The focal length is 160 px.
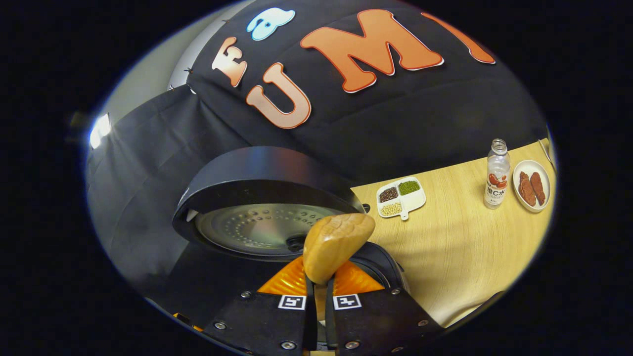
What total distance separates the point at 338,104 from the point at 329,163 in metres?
0.307

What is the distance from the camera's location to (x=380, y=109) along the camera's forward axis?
436 millimetres

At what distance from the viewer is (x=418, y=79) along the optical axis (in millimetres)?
296

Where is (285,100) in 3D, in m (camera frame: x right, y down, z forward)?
(-0.123, -0.357, 0.533)

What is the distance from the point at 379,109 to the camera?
1.432 feet

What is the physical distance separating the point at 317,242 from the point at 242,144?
2.850 feet

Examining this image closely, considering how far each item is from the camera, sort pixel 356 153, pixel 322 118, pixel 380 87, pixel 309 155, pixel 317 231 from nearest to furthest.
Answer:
pixel 317 231 < pixel 380 87 < pixel 322 118 < pixel 356 153 < pixel 309 155

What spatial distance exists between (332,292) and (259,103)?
28.63 inches

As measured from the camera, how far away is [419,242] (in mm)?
305

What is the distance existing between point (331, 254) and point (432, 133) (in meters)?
0.548

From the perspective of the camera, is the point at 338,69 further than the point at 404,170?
No

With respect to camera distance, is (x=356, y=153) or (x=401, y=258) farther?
(x=356, y=153)

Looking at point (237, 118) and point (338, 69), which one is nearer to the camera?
point (338, 69)

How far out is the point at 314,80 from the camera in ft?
1.429

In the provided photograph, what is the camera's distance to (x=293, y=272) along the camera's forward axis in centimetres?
9.1

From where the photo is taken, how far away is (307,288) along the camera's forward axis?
74mm

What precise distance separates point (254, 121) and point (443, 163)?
836mm

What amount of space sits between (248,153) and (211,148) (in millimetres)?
948

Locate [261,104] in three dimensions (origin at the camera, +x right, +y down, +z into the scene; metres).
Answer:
(-0.240, -0.374, 0.579)

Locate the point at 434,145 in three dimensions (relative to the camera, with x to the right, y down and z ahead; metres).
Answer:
(0.407, -0.144, 0.430)

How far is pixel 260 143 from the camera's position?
0.754 meters

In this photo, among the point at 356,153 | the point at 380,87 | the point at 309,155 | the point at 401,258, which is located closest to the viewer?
the point at 401,258

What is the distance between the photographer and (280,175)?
84 millimetres
